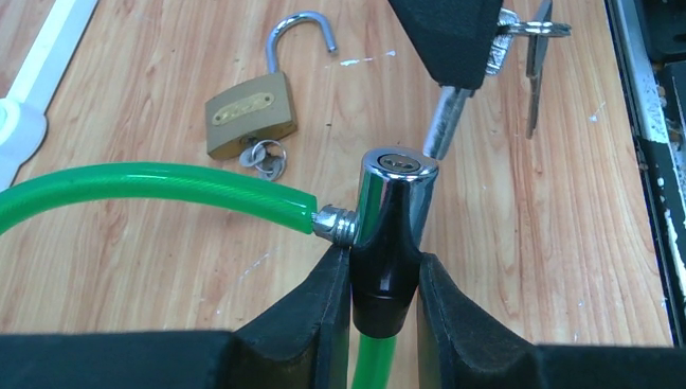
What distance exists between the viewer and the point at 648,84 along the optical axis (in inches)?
10.09

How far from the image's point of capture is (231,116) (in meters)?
0.340

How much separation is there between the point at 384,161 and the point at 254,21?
0.325 metres

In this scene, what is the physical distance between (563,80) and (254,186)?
224mm

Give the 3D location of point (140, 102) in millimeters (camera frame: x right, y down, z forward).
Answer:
(-173, -79, 412)

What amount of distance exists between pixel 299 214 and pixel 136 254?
0.826 ft

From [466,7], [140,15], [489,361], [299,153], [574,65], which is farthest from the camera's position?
[140,15]

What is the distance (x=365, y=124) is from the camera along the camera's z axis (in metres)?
0.317

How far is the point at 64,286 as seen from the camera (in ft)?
1.173

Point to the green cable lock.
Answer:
[143, 182]

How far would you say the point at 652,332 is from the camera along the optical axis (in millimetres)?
206

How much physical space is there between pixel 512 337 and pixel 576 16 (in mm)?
285

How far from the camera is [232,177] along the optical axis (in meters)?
0.145

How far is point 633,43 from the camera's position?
0.269 m

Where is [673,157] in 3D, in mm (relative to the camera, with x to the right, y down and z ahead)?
(183, -21, 234)

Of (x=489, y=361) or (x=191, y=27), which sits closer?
(x=489, y=361)

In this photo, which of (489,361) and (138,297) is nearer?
(489,361)

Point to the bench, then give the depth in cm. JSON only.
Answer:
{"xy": [566, 242], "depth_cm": 23.7}

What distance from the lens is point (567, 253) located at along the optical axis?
0.235 meters
